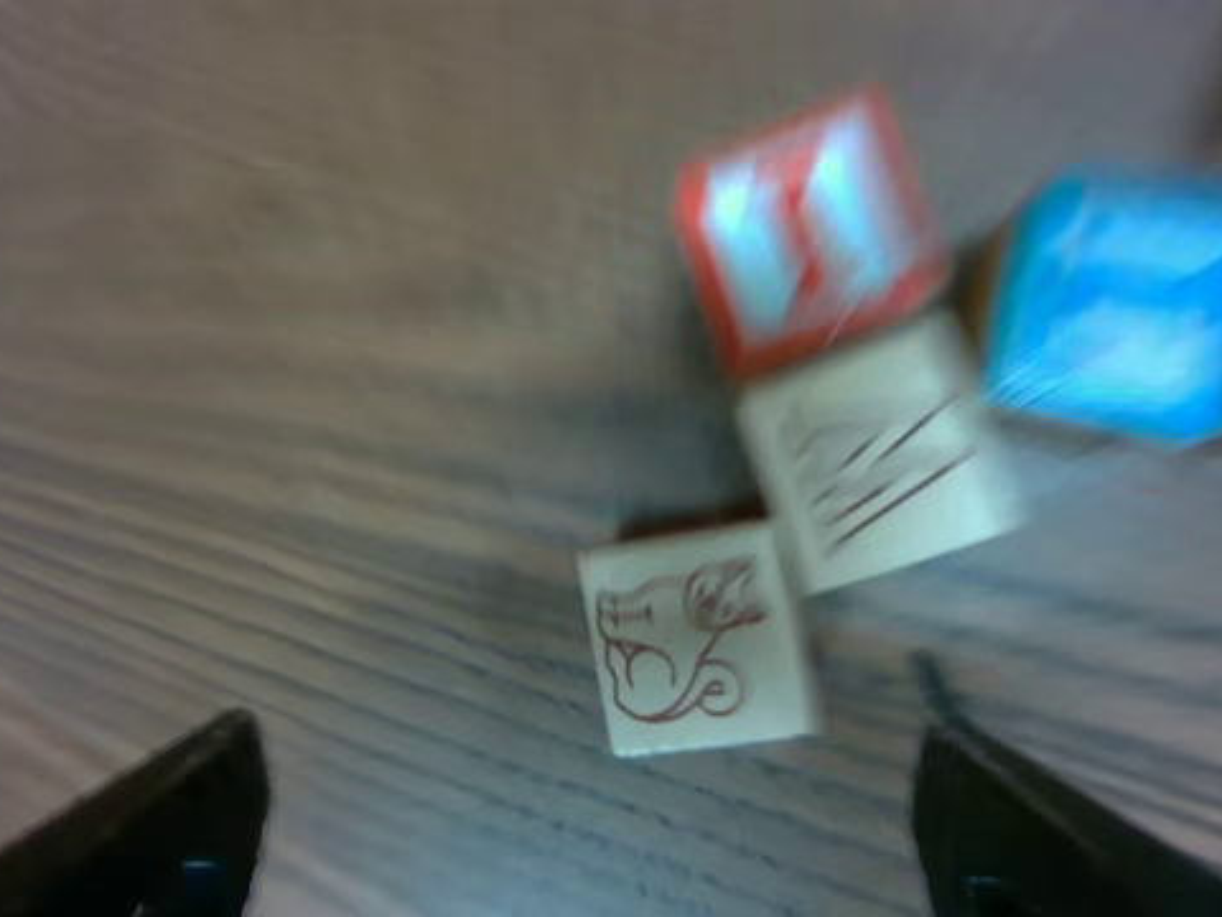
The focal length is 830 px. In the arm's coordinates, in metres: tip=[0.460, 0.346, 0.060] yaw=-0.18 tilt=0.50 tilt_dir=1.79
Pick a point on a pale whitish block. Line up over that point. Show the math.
Pale whitish block: at (686, 594)
Spot straight below the gripper: (624, 697)
Error right in the image: about 0.009 m
Error up in the image: about 0.016 m
Image right, in the arm's axes = (cos(yaw), sin(yaw)) = (cos(-0.18), sin(-0.18)) = (0.984, -0.179)
Image up, in the arm's axes = (-sin(yaw), cos(yaw)) = (0.179, 0.984)
Move = error right * image right + error up * image up = 0.009 * (0.984, -0.179) + 0.016 * (0.179, 0.984) = (0.012, 0.014) m
Target = tip + move = (0.460, 0.346) + (0.012, 0.014) = (0.472, 0.360) m
Length of the move = sqrt(0.012^2 + 0.014^2) = 0.018 m
Lined up to begin with (within 0.02 m)? 0.018 < 0.02, so yes
